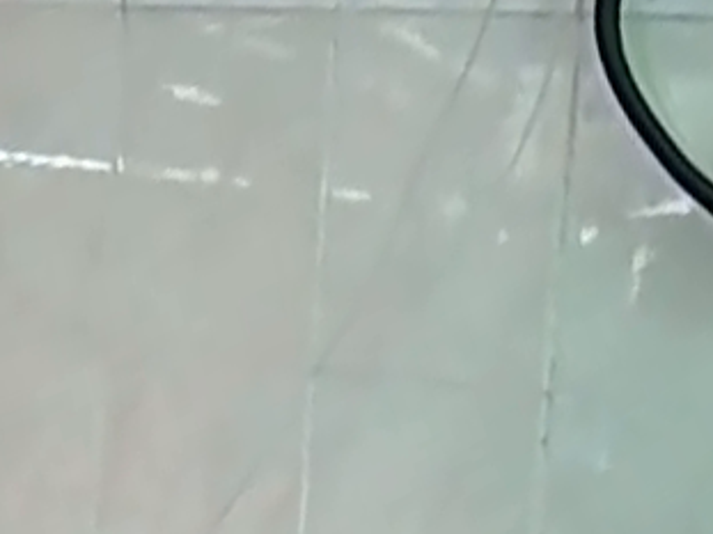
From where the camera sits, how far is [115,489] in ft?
4.385

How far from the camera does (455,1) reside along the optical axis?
1.169m

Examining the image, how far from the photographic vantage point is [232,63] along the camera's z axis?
1.308 metres

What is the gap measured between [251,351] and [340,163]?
183 millimetres

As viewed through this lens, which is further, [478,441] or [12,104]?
[12,104]

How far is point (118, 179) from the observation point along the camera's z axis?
4.429 ft

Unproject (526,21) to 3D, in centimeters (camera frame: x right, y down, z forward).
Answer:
(13.4, -19.3, 119.7)

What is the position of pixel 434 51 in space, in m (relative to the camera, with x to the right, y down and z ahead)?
(0.061, -0.169, 1.185)

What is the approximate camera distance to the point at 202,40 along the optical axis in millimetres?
1319

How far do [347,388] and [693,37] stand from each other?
0.434 meters

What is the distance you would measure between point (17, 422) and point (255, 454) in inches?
9.33

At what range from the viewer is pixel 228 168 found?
130.6 cm

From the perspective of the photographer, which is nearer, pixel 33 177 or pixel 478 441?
pixel 478 441

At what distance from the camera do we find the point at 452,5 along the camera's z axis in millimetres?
1170

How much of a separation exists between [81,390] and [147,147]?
0.754 ft

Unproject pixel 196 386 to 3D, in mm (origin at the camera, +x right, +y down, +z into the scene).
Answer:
(-144, 107, 1326)

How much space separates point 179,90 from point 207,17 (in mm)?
68

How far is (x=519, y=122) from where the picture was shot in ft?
4.038

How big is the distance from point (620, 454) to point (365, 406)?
0.788 ft

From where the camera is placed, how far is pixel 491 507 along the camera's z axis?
1.231 m

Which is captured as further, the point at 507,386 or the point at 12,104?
the point at 12,104
